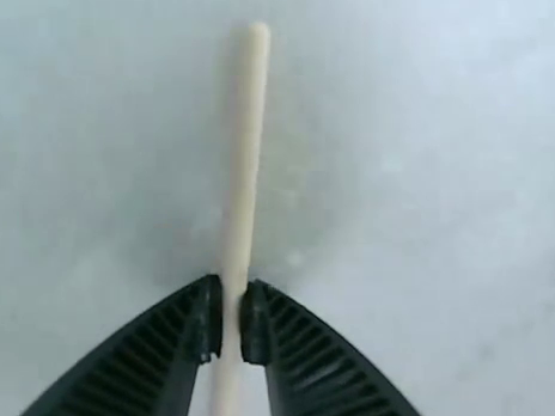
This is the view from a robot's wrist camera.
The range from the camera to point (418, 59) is 12 centimeters.
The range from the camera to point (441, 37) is 12 centimeters.
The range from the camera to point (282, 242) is 14 centimeters.
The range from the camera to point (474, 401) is 15 centimeters.
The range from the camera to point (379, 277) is 14 centimeters.
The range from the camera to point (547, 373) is 15 centimeters.
